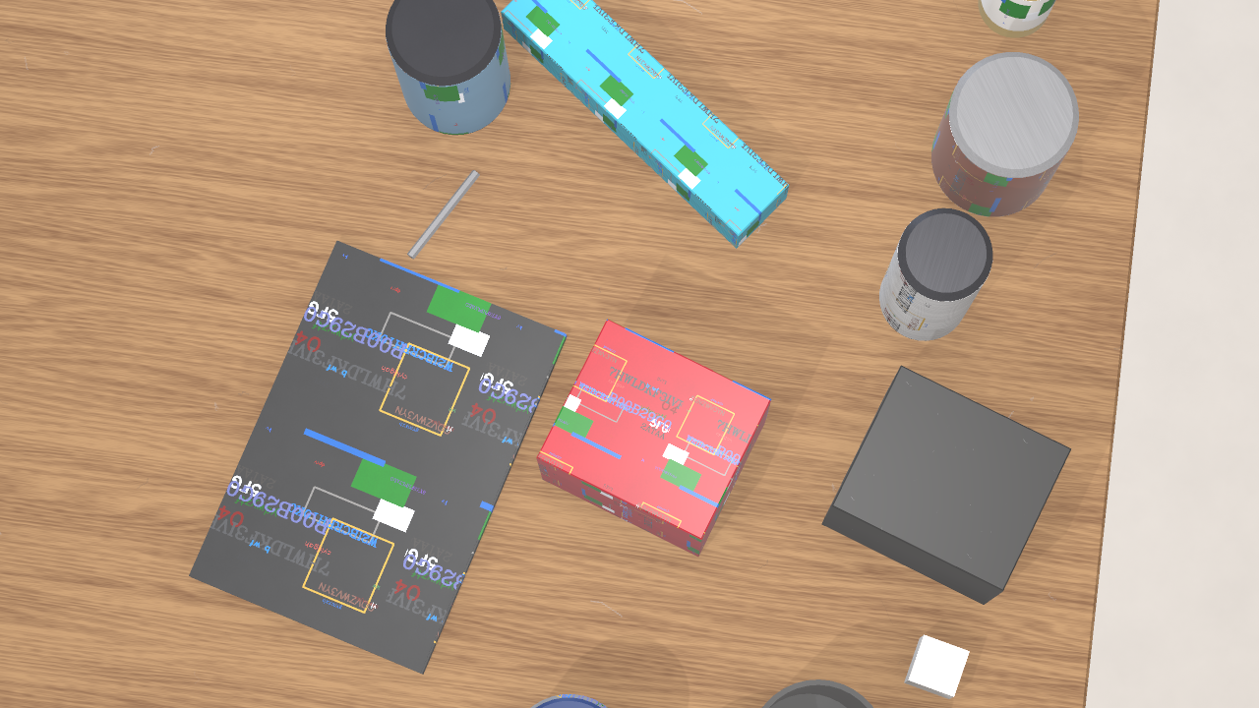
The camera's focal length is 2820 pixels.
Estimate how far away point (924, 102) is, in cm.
171.6
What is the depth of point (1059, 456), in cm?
158.5
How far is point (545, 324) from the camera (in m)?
1.69
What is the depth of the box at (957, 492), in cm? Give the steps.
Real span ≈ 10.7 cm
Edge pixels: (861, 445), (1032, 529)
Span in pixels = sqrt((1032 - 861)^2 + (529 - 445)^2) = 191 px
Distance = focal length * real span / span in pixels = 2820 * 10.7 / 191 = 158.0 cm
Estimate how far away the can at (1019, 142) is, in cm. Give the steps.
Real span ≈ 7.1 cm
Edge pixels: (947, 106), (1060, 162)
Span in pixels = sqrt((1060 - 947)^2 + (162 - 106)^2) = 126 px
Distance = focal length * real span / span in pixels = 2820 * 7.1 / 126 = 158.9 cm
